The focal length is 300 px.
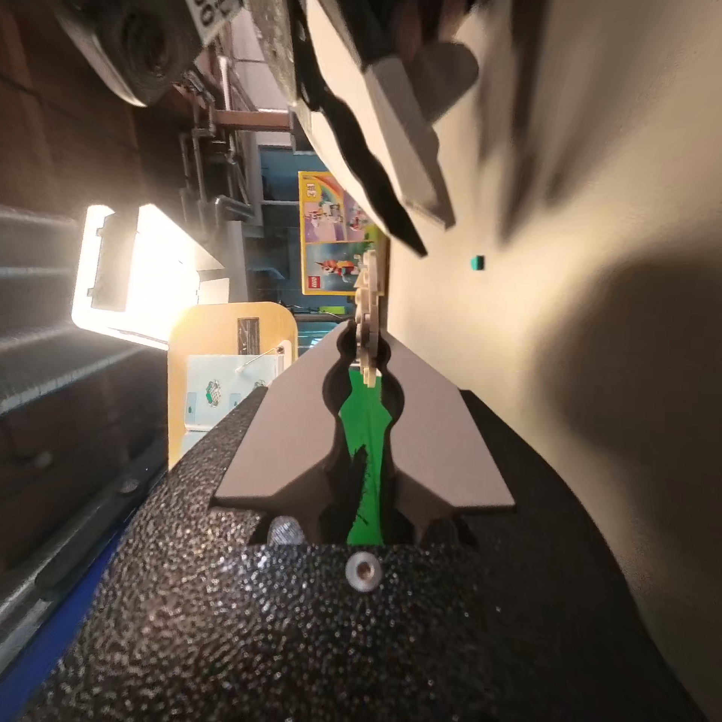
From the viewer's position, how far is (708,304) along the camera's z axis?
0.199 feet

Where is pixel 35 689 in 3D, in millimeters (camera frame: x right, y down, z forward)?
(-968, 977, 900)

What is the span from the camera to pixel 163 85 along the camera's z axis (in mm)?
151

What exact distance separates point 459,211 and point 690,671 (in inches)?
8.07

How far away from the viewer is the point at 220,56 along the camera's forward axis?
13.919 feet

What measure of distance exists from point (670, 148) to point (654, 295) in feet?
0.107

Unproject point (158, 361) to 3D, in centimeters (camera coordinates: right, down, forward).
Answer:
(-254.2, 1.2, 380.3)

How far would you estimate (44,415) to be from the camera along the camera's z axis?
103.78 inches

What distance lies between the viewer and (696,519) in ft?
0.205

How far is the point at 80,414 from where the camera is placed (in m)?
2.912

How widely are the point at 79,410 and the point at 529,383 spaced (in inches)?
155.56

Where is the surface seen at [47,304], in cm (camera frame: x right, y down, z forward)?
(-265.1, -47.8, 255.9)

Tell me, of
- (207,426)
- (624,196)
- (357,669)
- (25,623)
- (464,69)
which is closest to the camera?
(357,669)

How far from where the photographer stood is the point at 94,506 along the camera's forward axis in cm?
245.0

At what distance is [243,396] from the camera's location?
0.484m

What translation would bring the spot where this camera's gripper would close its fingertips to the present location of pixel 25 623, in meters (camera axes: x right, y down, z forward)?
(-1.988, 1.572, 1.644)

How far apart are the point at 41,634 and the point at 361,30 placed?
176.2cm

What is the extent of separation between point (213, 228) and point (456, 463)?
5.402 m

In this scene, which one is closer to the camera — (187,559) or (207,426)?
(187,559)

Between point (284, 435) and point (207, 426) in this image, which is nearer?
point (284, 435)

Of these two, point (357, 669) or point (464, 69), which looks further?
point (464, 69)

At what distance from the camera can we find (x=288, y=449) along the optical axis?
0.247ft

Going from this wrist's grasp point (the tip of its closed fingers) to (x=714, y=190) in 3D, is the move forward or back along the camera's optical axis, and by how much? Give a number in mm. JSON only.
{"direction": "back", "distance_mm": 92}

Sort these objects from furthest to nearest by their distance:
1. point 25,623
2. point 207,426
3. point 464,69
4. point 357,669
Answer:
point 25,623 → point 207,426 → point 464,69 → point 357,669

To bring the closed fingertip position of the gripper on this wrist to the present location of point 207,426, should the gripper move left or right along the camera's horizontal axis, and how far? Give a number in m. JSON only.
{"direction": "left", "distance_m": 0.252}

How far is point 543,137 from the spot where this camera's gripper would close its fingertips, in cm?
10.3

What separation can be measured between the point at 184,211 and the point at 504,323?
5218 millimetres
